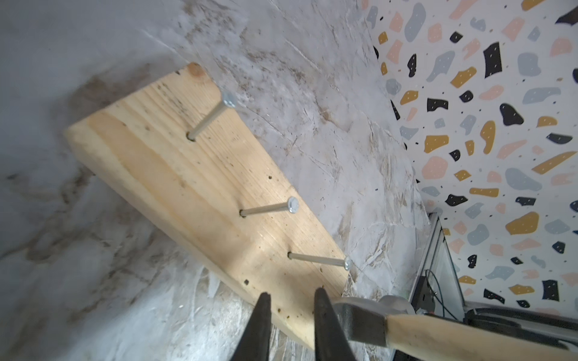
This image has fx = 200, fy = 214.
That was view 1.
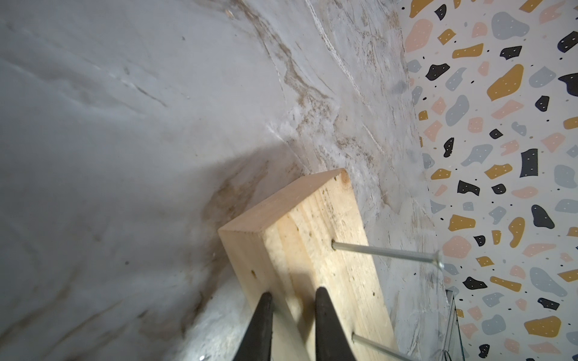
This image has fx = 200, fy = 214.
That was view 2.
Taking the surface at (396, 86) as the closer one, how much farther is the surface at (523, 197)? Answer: 5.8 centimeters
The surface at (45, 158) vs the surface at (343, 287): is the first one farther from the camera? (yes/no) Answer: no
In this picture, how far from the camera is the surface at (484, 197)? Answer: 45.9 centimeters
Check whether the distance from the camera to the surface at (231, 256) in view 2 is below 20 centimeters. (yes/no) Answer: yes
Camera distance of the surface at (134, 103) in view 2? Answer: 8.5 centimeters
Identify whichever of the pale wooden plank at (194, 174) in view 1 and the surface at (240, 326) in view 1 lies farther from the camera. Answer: the surface at (240, 326) in view 1
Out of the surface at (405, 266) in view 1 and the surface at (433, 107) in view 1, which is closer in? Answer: the surface at (405, 266) in view 1
